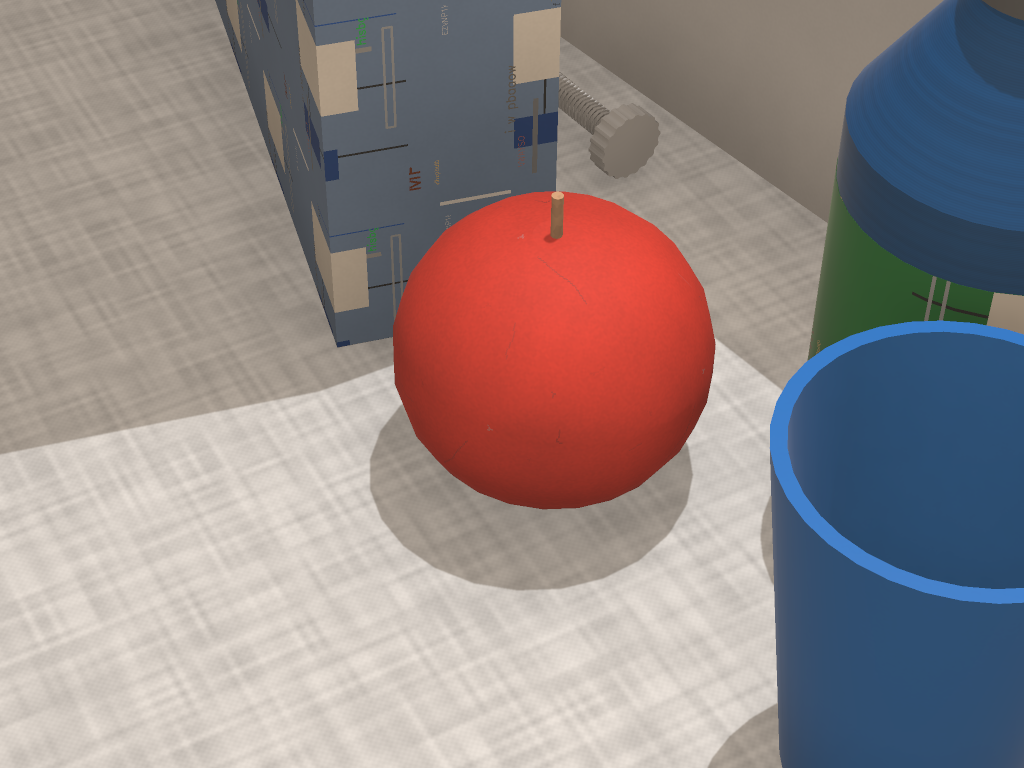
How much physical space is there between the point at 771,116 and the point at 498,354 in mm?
148

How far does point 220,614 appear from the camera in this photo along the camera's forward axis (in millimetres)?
420

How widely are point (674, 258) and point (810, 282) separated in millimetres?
89

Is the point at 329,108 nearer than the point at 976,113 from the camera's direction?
No

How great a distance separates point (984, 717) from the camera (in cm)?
34.0

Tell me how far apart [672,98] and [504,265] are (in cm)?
15.7

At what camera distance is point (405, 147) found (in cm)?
44.5

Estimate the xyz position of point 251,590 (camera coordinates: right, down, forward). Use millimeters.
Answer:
(-55, 44, 425)

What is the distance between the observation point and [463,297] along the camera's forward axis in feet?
1.333

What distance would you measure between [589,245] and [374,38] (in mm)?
65

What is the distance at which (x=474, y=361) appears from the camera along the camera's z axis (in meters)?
0.402

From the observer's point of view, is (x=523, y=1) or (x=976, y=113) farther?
(x=523, y=1)

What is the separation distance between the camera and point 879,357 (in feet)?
1.180

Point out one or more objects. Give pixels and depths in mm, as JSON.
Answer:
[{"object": "bolt", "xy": [611, 131], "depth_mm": 516}]

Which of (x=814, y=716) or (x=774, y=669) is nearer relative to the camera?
(x=814, y=716)

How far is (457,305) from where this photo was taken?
1.334 feet

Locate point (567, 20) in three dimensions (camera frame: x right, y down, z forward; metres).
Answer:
(0.016, -0.103, 0.571)

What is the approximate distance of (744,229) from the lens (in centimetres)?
51.4
